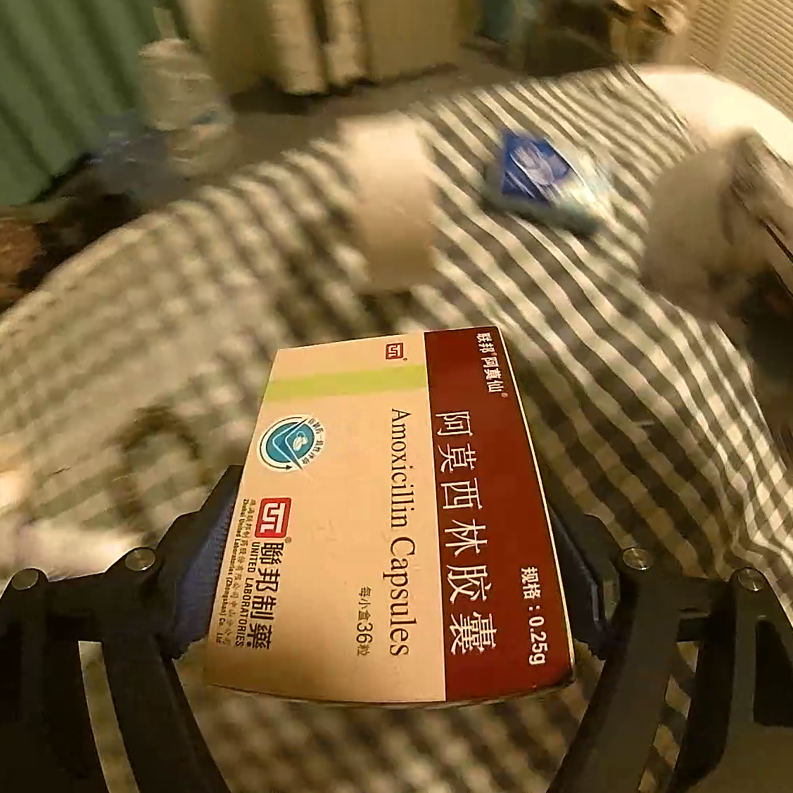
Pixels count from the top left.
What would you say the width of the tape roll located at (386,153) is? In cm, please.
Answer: I'd estimate 3.0cm.
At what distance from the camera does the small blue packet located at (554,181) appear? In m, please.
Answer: Roughly 0.207m from the viewpoint.
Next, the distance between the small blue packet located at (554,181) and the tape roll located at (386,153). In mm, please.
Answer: I get 111mm.
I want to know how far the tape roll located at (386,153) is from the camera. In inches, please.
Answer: I'd estimate 5.7in.
